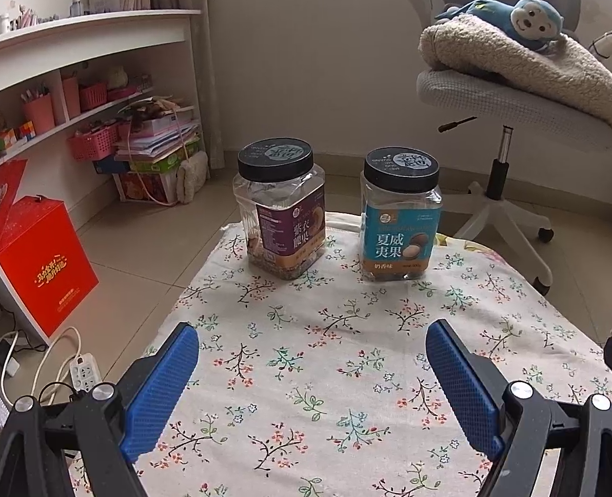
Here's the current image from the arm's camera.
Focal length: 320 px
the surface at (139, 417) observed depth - 6.7 cm
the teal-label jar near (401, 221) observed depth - 36.0 cm
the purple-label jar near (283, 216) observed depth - 36.8 cm
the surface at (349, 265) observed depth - 44.9 cm
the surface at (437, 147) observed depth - 114.6 cm
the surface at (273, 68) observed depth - 109.9 cm
